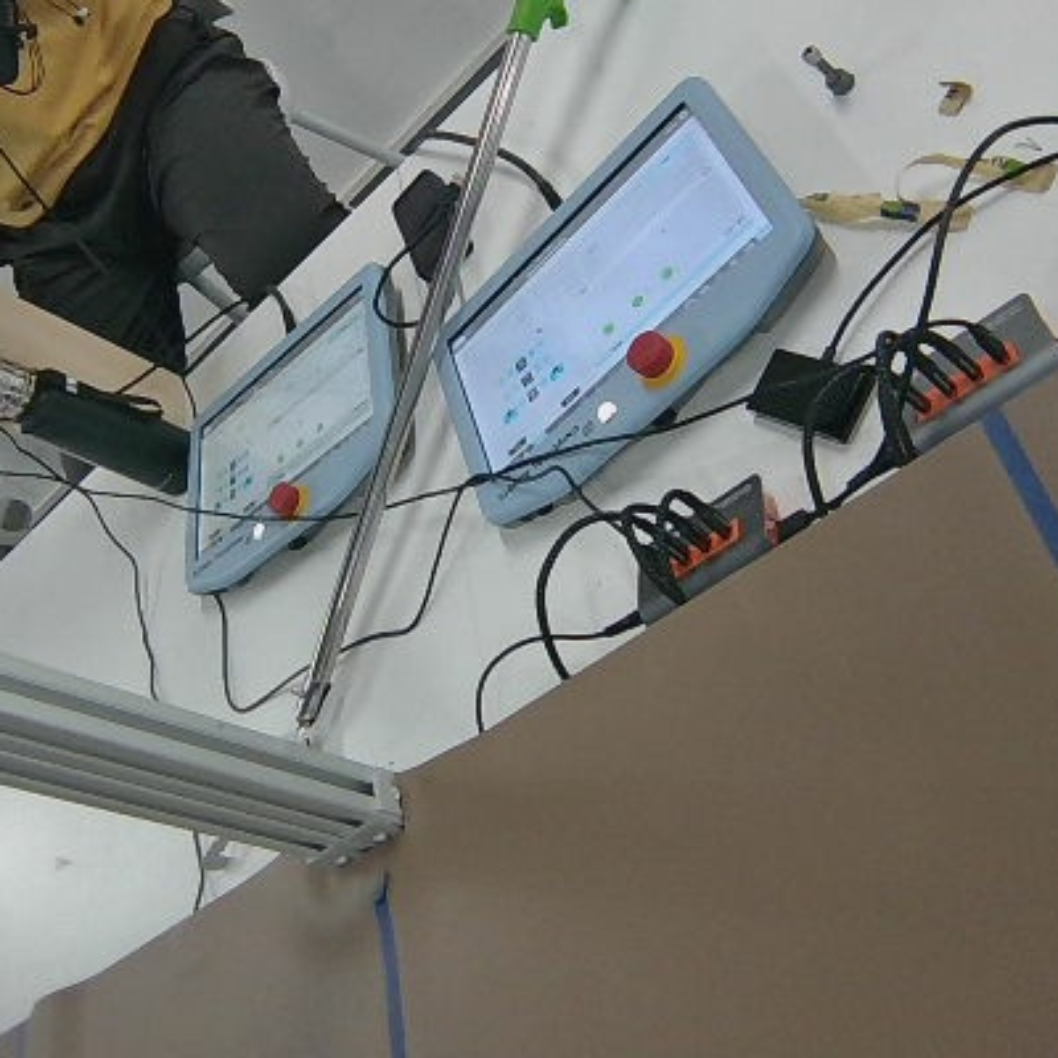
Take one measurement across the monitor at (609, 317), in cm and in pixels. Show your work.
True span ~ 29.3 cm
Opposite edges: (468, 460), (765, 162)
Apparent span = sqrt((765 - 468)**2 + (460 - 162)**2) = 421 px
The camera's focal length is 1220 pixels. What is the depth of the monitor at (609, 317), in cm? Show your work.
Depth = focal length * true span / apparent span = 1220 * 29.3 / 421 = 84.9 cm
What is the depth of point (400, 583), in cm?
94.5
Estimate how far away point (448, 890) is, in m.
0.64
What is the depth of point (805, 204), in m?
0.78
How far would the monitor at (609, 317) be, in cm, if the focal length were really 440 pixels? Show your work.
Depth = focal length * true span / apparent span = 440 * 29.3 / 421 = 30.6 cm
